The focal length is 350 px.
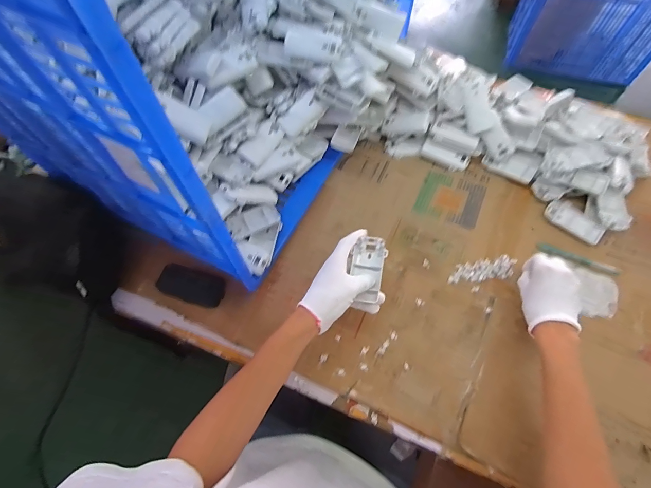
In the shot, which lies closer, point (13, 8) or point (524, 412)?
point (13, 8)

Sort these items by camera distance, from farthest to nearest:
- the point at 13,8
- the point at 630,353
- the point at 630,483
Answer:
the point at 630,353 → the point at 630,483 → the point at 13,8

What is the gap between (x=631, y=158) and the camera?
0.637 metres

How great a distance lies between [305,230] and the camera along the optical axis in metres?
0.621

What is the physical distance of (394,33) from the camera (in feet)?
2.071

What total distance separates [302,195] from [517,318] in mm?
406

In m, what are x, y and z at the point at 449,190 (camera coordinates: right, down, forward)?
(0.233, -0.100, 0.657)

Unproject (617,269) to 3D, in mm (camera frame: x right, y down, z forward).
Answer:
(475, 41, 571)

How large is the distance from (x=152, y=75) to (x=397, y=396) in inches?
23.24

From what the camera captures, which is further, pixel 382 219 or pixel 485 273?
pixel 382 219

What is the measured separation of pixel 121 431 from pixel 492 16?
8.057 feet

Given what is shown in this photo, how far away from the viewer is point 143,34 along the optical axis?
1.568 feet

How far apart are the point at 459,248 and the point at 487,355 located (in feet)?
0.578

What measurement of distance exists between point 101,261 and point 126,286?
5.7cm

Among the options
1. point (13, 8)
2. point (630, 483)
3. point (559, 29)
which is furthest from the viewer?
point (559, 29)

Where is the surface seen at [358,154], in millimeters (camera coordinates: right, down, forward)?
(67, -179, 705)

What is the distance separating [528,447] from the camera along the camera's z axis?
467 mm

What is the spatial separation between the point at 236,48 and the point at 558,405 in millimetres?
672

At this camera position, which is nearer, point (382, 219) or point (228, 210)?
point (228, 210)

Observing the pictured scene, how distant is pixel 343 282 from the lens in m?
0.455

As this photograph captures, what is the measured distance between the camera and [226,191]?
1.792ft

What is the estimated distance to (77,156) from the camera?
476mm

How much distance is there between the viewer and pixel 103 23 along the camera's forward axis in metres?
0.199
